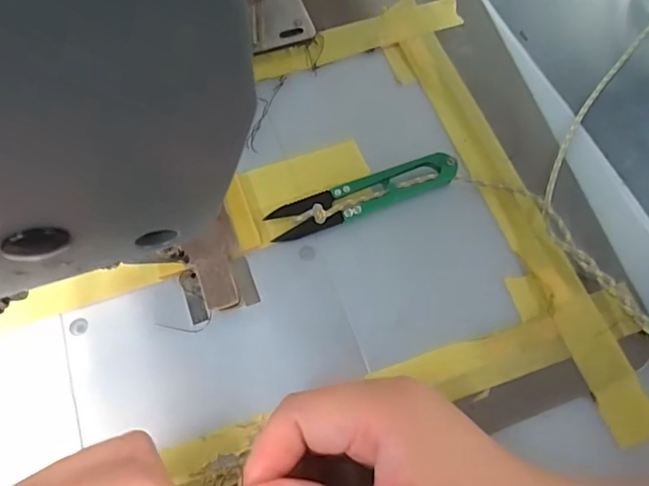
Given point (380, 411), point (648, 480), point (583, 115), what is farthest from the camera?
point (583, 115)

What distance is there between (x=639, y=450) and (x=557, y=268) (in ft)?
0.29

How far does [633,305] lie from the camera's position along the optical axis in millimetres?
246

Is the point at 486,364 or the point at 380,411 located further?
the point at 486,364

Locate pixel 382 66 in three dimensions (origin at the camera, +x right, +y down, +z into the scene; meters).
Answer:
(0.036, -0.110, 0.314)

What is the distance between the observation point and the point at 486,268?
260 millimetres

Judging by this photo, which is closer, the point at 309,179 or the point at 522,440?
the point at 522,440

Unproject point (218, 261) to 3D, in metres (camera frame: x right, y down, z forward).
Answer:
(-0.053, 0.009, 0.254)

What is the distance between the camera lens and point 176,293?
250 mm

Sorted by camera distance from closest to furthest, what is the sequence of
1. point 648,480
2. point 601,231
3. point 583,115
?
point 648,480 → point 601,231 → point 583,115

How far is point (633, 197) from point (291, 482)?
23.9cm

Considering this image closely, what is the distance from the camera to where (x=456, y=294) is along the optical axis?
253mm

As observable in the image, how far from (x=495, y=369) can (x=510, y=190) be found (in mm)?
99

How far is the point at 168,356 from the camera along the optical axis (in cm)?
23.9

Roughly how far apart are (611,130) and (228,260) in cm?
23.4

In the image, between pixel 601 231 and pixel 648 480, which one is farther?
pixel 601 231

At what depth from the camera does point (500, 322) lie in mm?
247

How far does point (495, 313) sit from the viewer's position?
249 millimetres

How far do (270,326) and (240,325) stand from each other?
0.01 meters

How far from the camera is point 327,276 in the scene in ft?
0.84

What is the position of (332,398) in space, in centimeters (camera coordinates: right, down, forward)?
(0.3, 5.3, 17.0)

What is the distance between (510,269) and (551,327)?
3.4 centimetres

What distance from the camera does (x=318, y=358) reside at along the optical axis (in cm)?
24.0
